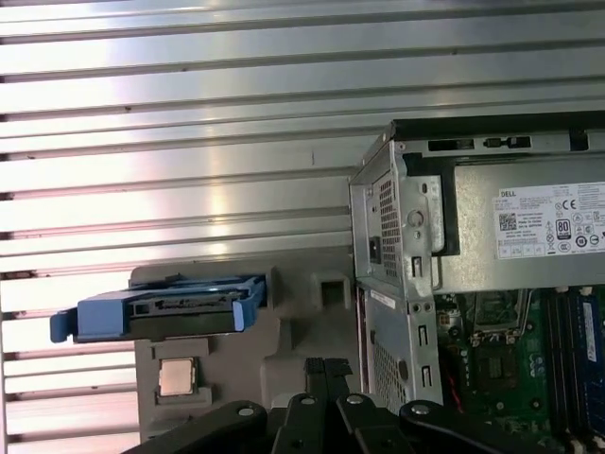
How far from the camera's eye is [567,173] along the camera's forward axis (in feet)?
0.738

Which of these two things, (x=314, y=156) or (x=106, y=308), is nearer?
(x=106, y=308)

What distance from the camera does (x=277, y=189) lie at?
0.383 m

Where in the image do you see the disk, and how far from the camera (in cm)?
(183, 324), 22.0 cm

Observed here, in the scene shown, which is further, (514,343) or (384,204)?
(514,343)

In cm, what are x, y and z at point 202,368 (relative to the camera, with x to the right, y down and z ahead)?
(-9.5, 13.3, 36.3)

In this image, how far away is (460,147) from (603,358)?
27.2 centimetres

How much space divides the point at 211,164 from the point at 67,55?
18.9cm

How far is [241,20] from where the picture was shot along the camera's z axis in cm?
39.0

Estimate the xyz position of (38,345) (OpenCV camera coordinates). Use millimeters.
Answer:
(-262, 114, 370)

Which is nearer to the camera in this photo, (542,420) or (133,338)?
(133,338)

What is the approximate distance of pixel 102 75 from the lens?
15.16 inches

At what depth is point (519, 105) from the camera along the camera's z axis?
393mm

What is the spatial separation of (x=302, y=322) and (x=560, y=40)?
40.4 centimetres

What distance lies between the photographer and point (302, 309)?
0.371 metres

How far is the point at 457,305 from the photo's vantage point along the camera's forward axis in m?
0.359

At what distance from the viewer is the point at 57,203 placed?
378 mm

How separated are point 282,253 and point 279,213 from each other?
0.041 meters
